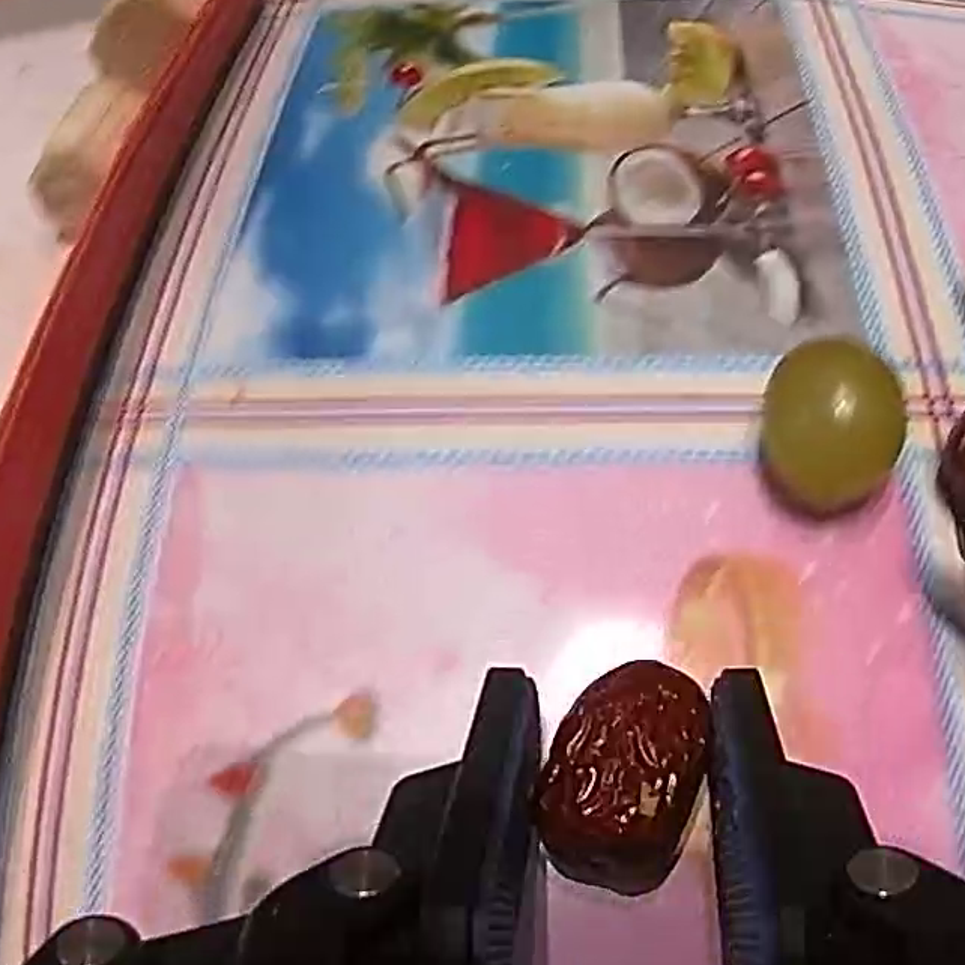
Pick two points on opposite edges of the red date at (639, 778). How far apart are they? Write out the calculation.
Physical span ≈ 2.0 cm
Edge pixels: (549, 750), (700, 798)
Span in the image = √((700 − 549)² + (798 − 750)²) = 158 px
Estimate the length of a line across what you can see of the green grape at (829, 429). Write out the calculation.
Physical span ≈ 2.3 cm
Edge pixels: (756, 429), (907, 429)
Span in the image = 907 − 756 = 151 px
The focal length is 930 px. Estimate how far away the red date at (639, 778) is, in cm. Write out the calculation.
Distance = focal length × physical span ÷ span in the image = 930 × 2.0 ÷ 158 = 11.8 cm
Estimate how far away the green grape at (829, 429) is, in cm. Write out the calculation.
Distance = focal length × physical span ÷ span in the image = 930 × 2.3 ÷ 151 = 14.2 cm
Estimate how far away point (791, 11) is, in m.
0.226
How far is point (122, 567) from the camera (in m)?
0.140
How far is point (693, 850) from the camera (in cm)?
12.0
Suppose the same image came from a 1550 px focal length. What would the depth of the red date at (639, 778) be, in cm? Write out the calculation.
Distance = focal length × physical span ÷ span in the image = 1550 × 2.0 ÷ 158 = 19.6 cm
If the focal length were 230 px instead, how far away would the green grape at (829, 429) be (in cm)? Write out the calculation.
Distance = focal length × physical span ÷ span in the image = 230 × 2.3 ÷ 151 = 3.5 cm
